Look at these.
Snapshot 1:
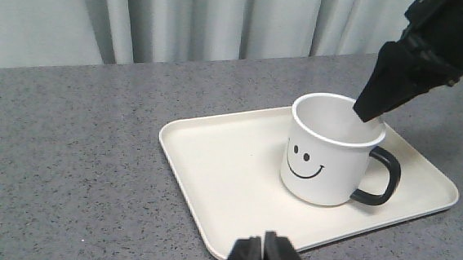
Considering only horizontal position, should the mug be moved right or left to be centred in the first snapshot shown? Left.
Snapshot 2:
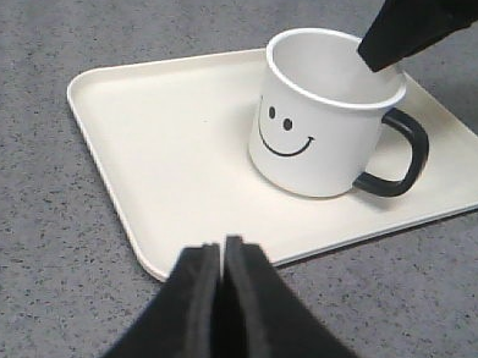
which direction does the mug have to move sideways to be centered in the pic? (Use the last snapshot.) Left.
